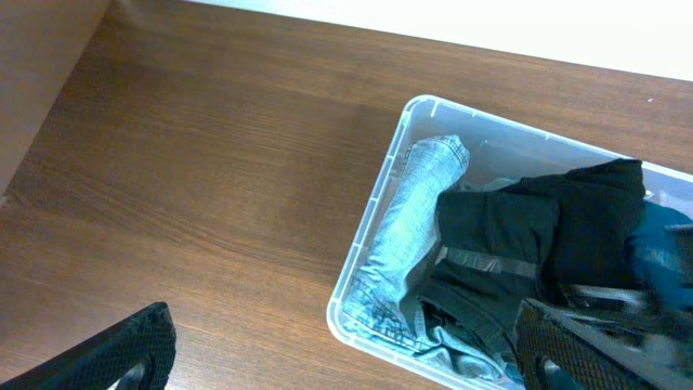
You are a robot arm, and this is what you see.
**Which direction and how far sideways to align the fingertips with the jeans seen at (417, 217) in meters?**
right by 0.072

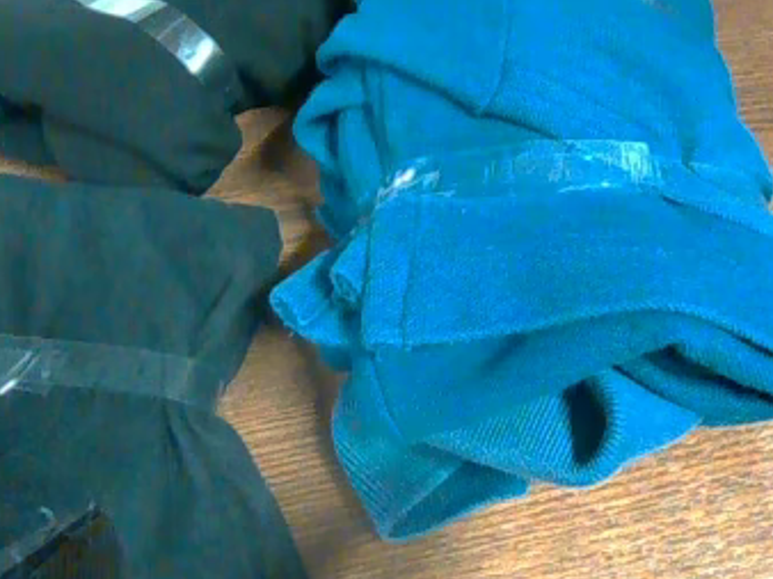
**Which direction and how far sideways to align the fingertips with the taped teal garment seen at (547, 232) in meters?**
right by 0.017

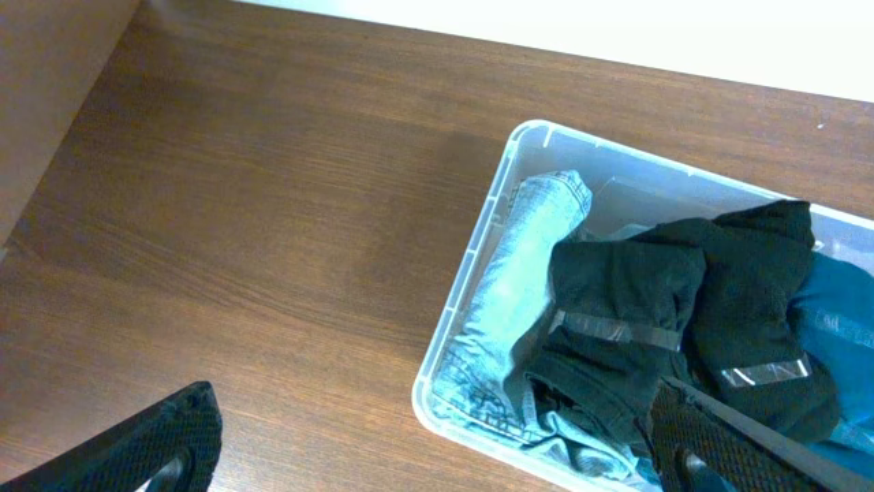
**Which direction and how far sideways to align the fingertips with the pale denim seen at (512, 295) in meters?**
right by 0.060

